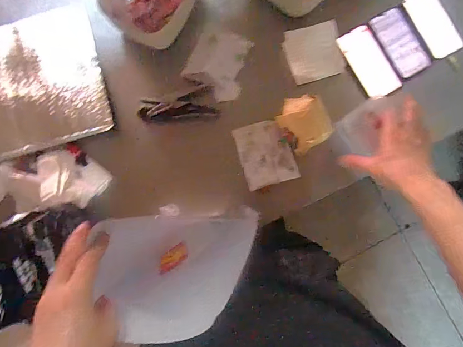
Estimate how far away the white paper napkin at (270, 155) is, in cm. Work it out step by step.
Opposite edges: (256, 123), (275, 184)
True span ~ 13.3 cm
Span in the image = sqrt((275 - 256)**2 + (184 - 123)**2) = 64 px
Focal length ~ 310 px
Depth = focal length * true span / span in the image = 310 * 13.3 / 64 = 64.4 cm
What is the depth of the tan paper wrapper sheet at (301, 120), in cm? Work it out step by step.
Opposite edges: (287, 98), (316, 145)
True span ~ 11.3 cm
Span in the image = sqrt((316 - 287)**2 + (145 - 98)**2) = 55 px
Depth = focal length * true span / span in the image = 310 * 11.3 / 55 = 63.7 cm
